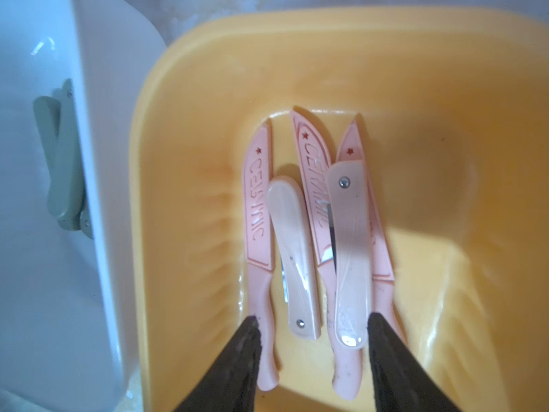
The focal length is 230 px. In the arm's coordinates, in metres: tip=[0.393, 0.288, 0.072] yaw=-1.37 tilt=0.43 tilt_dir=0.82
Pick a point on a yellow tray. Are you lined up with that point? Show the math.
Yellow tray: pixel (406, 36)
Where the gripper would land: (332, 278)
Gap right in the image ≈ 0.032 m
Gap up in the image ≈ 0.103 m
Image right, in the arm's axes = (cos(yaw), sin(yaw)) = (cos(-1.37), sin(-1.37)) = (0.199, -0.980)
Image up, in the arm's axes = (-sin(yaw), cos(yaw)) = (0.980, 0.199)
Move = gap right * image right + gap up * image up = 0.032 * (0.199, -0.980) + 0.103 * (0.980, 0.199) = (0.107, -0.011) m
New position = tip + move = (0.393, 0.288) + (0.107, -0.011) = (0.500, 0.277) m
Length of the move = sqrt(0.107^2 + (-0.011)^2) = 0.108 m
Lined up (within 0.02 m)? 0.108 >= 0.02, so no
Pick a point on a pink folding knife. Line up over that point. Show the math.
Pink folding knife: pixel (349, 249)
Where the gripper would land: (332, 278)
Gap right in the image ≈ 0.011 m
Gap up in the image ≈ 0.019 m
Image right, in the arm's axes = (cos(yaw), sin(yaw)) = (cos(-1.37), sin(-1.37)) = (0.199, -0.980)
Image up, in the arm's axes = (-sin(yaw), cos(yaw)) = (0.980, 0.199)
Move = gap right * image right + gap up * image up = 0.011 * (0.199, -0.980) + 0.019 * (0.980, 0.199) = (0.021, -0.007) m
New position = tip + move = (0.393, 0.288) + (0.021, -0.007) = (0.414, 0.281) m
Length of the move = sqrt(0.021^2 + (-0.007)^2) = 0.022 m
Already lined up (within 0.02 m)? 0.022 >= 0.02, so no
